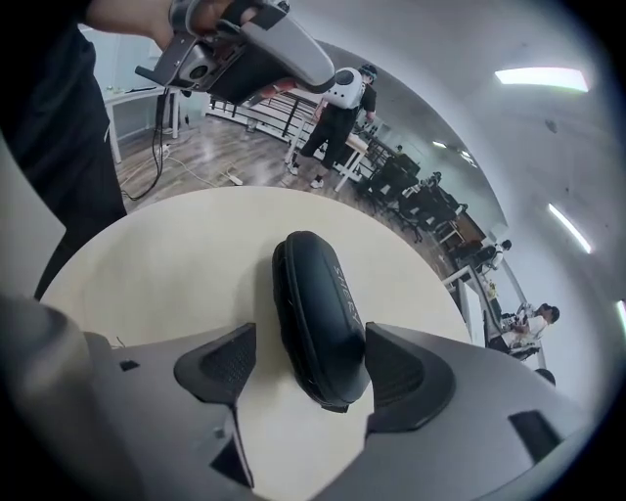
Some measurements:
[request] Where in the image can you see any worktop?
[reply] (177, 255)
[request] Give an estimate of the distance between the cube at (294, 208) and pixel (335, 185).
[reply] Cube not visible
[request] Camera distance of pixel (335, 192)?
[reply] About 2.25 m
